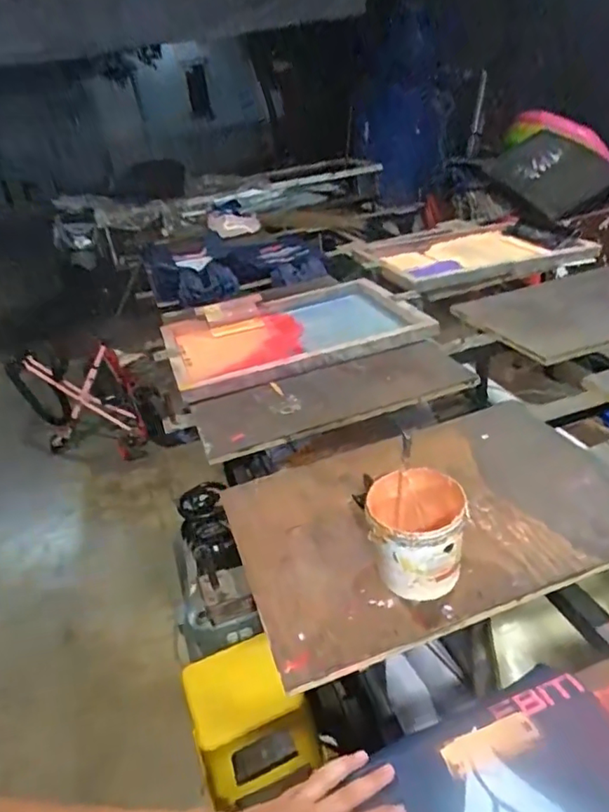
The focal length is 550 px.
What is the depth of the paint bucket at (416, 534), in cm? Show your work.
Opposite edges: (418, 467), (417, 601)
Actual size ≈ 17.5 cm
Size in the image = √((418 − 417)² + (601 − 467)²) = 134 px
Distance from the camera = focal length × actual size ÷ size in the image = 550 × 17.5 ÷ 134 = 71.8 cm
